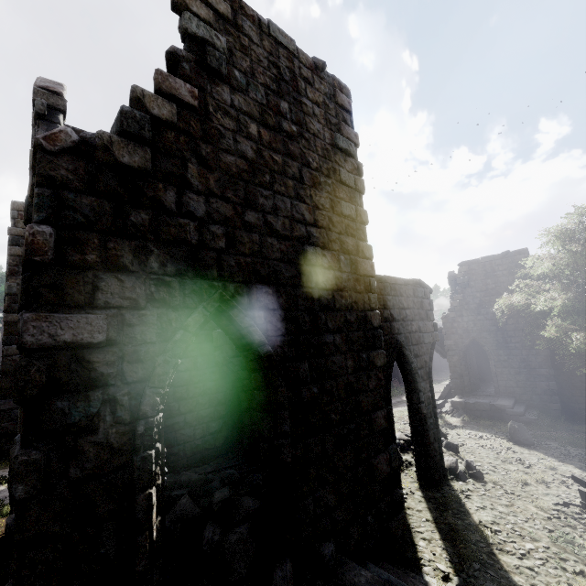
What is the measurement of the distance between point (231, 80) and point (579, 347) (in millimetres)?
16330

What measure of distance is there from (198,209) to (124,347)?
2.04m

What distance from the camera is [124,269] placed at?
10.9 ft

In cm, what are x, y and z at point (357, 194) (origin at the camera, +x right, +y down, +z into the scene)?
(155, -236, 703)

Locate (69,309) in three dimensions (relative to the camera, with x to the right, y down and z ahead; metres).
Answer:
(-2.24, 0.17, 2.94)

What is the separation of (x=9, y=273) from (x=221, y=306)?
13.6 meters

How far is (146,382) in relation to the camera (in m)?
3.29

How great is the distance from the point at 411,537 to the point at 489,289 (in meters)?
19.0

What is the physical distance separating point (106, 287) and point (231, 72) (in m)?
4.16

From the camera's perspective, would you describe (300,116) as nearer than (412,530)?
Yes

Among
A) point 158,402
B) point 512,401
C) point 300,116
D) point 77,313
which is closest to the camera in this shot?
point 77,313

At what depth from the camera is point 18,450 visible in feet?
8.60

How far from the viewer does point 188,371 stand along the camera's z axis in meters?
9.16

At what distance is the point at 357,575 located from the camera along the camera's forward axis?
13.9ft

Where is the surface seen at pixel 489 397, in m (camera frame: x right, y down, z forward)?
(13.44, 7.17, 20.05)

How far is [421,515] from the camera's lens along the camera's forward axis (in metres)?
7.72

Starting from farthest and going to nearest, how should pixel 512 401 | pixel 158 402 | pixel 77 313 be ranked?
pixel 512 401, pixel 158 402, pixel 77 313

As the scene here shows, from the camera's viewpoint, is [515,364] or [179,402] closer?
[179,402]

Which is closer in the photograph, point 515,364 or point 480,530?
point 480,530

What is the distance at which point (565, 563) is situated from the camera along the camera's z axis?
244 inches

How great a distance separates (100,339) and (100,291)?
1.67ft

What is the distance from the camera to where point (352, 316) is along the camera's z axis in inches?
240

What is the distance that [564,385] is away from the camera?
741 inches
